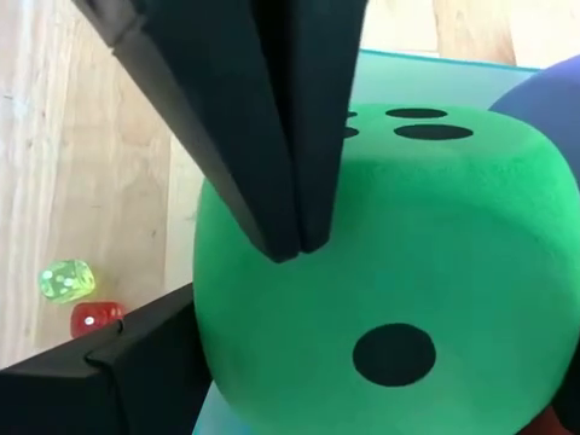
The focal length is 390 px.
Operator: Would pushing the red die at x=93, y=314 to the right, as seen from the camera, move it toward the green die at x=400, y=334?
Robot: yes
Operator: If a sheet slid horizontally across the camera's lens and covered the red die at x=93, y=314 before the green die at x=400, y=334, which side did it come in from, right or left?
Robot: left
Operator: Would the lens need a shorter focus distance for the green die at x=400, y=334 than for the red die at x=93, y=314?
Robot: yes
